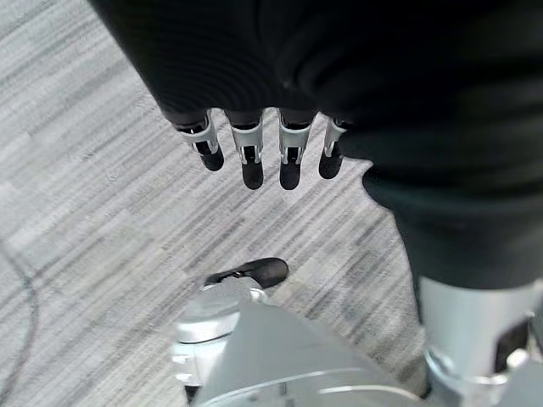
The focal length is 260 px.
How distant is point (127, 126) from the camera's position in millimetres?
591

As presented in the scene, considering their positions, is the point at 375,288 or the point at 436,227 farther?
the point at 375,288

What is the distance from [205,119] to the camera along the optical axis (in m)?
0.12

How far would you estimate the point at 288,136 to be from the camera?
5.46 inches

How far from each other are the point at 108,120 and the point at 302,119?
637mm

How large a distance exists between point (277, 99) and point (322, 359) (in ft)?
0.49

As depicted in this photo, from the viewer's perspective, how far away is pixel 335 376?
14.5cm

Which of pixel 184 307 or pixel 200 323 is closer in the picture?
pixel 200 323

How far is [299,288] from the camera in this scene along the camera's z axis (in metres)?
0.55

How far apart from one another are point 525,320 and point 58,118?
0.80 meters

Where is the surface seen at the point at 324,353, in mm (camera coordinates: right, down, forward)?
(30, 85, 169)

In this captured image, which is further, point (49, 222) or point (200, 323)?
point (49, 222)

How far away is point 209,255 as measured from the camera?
554 mm

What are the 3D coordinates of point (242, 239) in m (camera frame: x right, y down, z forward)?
(-0.075, 0.044, 0.563)

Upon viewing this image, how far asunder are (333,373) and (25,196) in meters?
0.71

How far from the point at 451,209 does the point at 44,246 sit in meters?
0.71

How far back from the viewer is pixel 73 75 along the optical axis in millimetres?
602

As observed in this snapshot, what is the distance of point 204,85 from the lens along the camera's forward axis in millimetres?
74

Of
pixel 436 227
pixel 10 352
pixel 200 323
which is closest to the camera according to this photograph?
pixel 436 227

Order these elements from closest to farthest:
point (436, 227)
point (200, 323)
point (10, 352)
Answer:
point (436, 227), point (200, 323), point (10, 352)

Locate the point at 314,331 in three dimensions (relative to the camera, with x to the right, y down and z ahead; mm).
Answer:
(28, 85, 199)

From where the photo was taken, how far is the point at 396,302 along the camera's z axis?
1.851 ft

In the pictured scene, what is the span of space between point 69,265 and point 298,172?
22.93 inches
